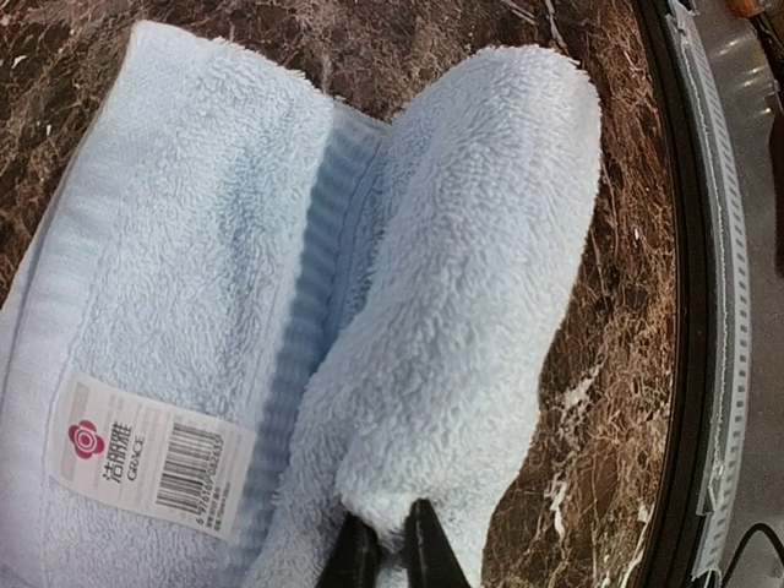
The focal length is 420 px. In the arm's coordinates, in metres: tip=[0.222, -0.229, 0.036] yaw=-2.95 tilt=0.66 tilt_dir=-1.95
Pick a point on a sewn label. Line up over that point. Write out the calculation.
Sewn label: pixel (137, 453)
Spot straight below the gripper: (355, 485)
Error right in the picture ≈ -0.059 m
Error up in the picture ≈ 0.017 m
Picture right, in the arm's axes = (cos(yaw), sin(yaw)) = (cos(-2.95), sin(-2.95)) = (-0.982, -0.190)
Picture up, in the arm's axes = (-sin(yaw), cos(yaw)) = (0.190, -0.982)
Move = error right · picture right + error up · picture up = -0.059 · (-0.982, -0.190) + 0.017 · (0.190, -0.982) = (0.061, -0.005) m
Target = tip + move = (0.222, -0.229) + (0.061, -0.005) = (0.283, -0.234) m
Length of the move = √(0.061² + (-0.005)²) = 0.061 m
Lined up before moving (within 0.02 m)? 0.061 ≥ 0.02, so no
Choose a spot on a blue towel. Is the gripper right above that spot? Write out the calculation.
Blue towel: pixel (243, 232)
Spot straight below the gripper: (355, 485)
Error right in the picture ≈ -0.033 m
Error up in the picture ≈ 0.070 m
Picture right, in the arm's axes = (cos(yaw), sin(yaw)) = (cos(-2.95), sin(-2.95)) = (-0.982, -0.190)
Picture up, in the arm's axes = (-sin(yaw), cos(yaw)) = (0.190, -0.982)
Move = error right · picture right + error up · picture up = -0.033 · (-0.982, -0.190) + 0.070 · (0.190, -0.982) = (0.046, -0.062) m
Target = tip + move = (0.222, -0.229) + (0.046, -0.062) = (0.268, -0.291) m
Length of the move = √(0.046² + (-0.062)²) = 0.077 m
Lined up (within 0.02 m)? 0.077 ≥ 0.02, so no
